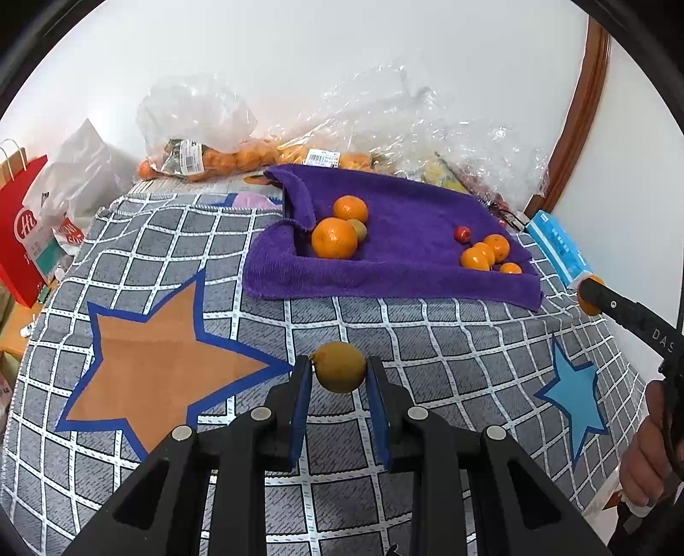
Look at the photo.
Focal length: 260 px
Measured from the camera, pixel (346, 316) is 21.9 cm away.
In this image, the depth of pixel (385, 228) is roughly 31.8 cm.
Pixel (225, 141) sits 25.0 cm from the camera.
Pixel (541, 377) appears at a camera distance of 21.2 cm.
